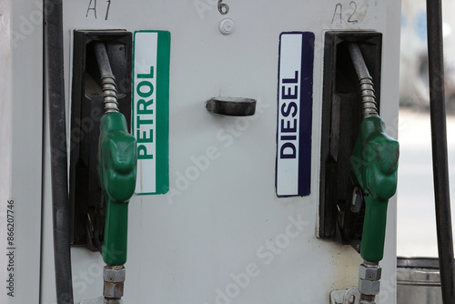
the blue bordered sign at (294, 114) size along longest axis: 0.3 m.
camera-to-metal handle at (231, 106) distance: 1.7 m.
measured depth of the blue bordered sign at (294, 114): 1.8 m.
